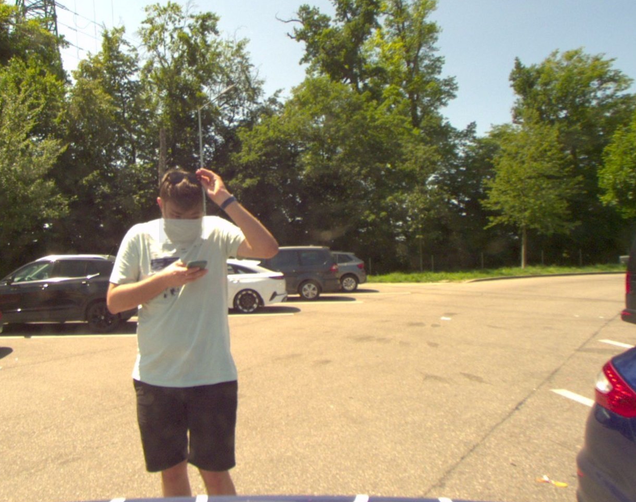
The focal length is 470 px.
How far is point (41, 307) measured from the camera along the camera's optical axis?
843 centimetres

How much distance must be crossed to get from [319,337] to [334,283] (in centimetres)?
599

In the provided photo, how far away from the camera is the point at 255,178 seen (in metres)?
26.2

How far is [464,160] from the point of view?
41381 millimetres

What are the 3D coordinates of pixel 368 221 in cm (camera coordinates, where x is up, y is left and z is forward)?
(162, -238, 2713)

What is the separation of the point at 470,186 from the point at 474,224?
8.73 ft

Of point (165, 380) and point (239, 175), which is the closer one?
point (165, 380)

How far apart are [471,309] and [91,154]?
18821 mm

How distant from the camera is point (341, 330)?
32.9 feet

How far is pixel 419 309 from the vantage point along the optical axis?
44.8 feet

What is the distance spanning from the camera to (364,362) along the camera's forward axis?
728 cm

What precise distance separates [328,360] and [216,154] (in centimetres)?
2394

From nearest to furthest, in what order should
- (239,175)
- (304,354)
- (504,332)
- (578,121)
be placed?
(304,354) → (504,332) → (239,175) → (578,121)

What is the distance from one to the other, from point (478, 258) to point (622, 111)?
22.2 metres

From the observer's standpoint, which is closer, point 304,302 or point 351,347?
point 351,347

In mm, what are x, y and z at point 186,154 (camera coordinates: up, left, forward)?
(6297, 8640, 29730)

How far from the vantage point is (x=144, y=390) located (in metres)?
1.81

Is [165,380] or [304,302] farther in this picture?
[304,302]

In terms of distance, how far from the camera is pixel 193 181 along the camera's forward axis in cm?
2827

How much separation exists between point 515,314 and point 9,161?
16416mm

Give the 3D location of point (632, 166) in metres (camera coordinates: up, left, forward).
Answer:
(4.42, -15.87, 30.05)

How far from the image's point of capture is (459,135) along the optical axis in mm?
43693

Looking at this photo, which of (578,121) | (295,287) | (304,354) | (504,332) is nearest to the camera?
(304,354)
